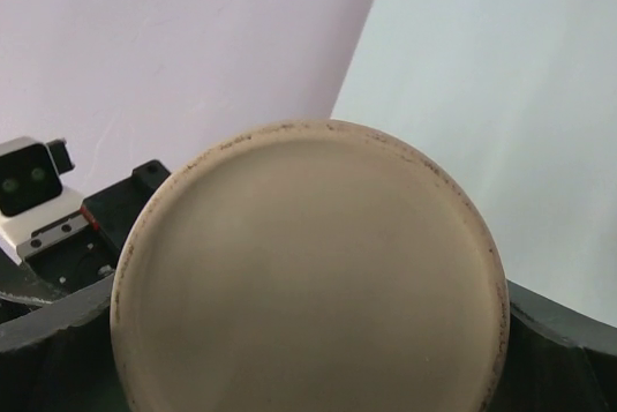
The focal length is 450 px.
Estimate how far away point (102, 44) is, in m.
0.677
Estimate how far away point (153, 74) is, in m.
0.715
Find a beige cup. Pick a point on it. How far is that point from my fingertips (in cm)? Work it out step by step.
Where the fingertips would meet: at (309, 251), depth ≈ 14.9 cm
Beige cup: at (309, 309), depth ≈ 9.3 cm
Ahead = object depth - fingertip depth = 9.3 - 14.9 = -5.6 cm
Right of the fingertips ≈ 0.1 cm
Down from the fingertips ≈ 0.6 cm
Distance = sqrt(ahead^2 + right^2 + down^2) = sqrt((-5.6)^2 + 0.1^2 + 0.6^2) = 5.6 cm
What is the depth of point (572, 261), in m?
0.346
